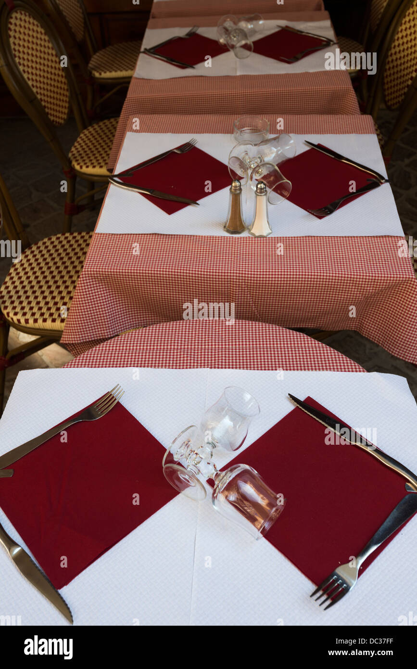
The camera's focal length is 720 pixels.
[request] Measure the silver knife located at (151, 192) for me, longest side. Answer in a sentence.
[reply] The longest measurement of the silver knife located at (151, 192) is around 0.20 m.
[request] How long is the silver fork located at (159, 157) physically? Answer in a sentence.
[reply] The real-world length of the silver fork located at (159, 157) comes to approximately 0.22 m.
[request] What is the real-world size of the white placemat located at (216, 205) at its longest? Answer in a sentence.
[reply] The overall length of the white placemat located at (216, 205) works out to 0.62 m.
[request] How long would the red cloth napkin located at (181, 177) be if I held it up to a ruler? Answer in a sentence.
[reply] The longest visible dimension of the red cloth napkin located at (181, 177) is 0.25 m.
